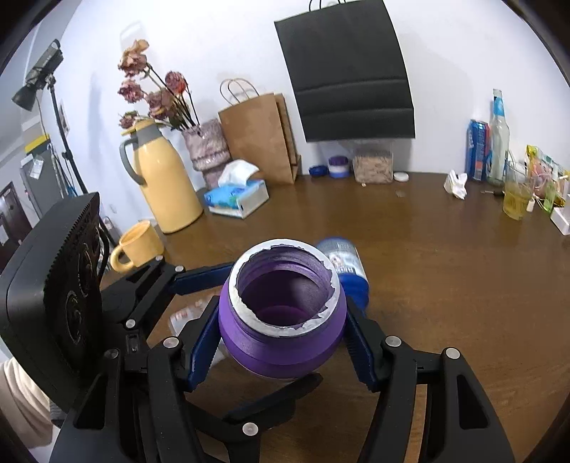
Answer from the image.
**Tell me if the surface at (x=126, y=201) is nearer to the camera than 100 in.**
yes

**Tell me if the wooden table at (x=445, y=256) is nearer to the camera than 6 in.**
no

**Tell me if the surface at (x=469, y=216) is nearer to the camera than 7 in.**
no

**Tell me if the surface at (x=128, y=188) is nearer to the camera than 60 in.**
yes

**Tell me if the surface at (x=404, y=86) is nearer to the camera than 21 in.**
yes

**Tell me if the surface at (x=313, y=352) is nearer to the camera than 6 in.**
yes

